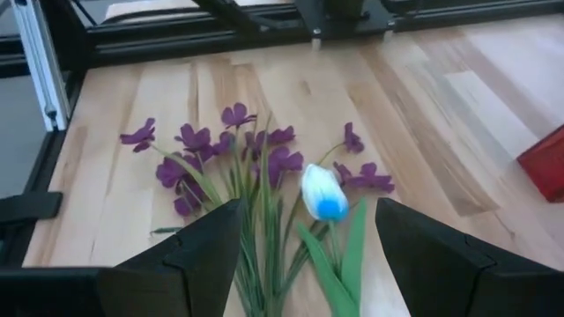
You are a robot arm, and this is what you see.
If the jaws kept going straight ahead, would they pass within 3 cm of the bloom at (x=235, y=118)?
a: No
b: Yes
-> a
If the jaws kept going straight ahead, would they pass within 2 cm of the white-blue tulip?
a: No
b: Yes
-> a
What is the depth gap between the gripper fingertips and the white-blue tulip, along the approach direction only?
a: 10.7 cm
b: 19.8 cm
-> a
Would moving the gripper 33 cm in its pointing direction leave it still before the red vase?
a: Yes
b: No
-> b
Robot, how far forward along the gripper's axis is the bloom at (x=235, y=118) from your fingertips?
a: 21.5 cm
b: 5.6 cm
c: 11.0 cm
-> a
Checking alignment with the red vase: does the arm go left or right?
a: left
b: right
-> b
